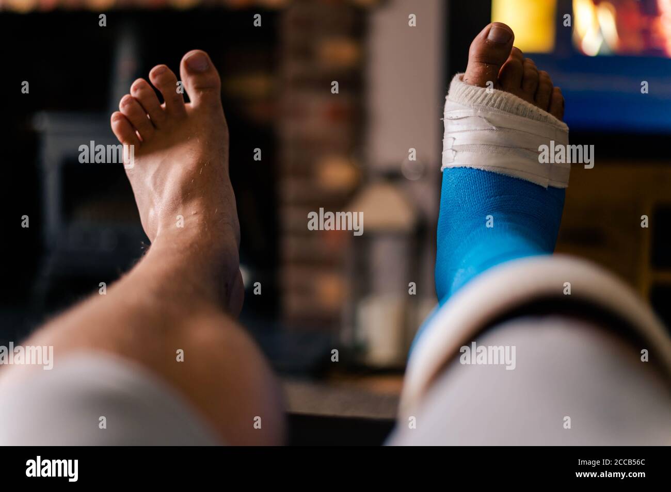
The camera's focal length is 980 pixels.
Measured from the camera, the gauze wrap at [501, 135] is 84.8 centimeters away.
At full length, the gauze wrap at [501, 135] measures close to 12.0 centimeters.
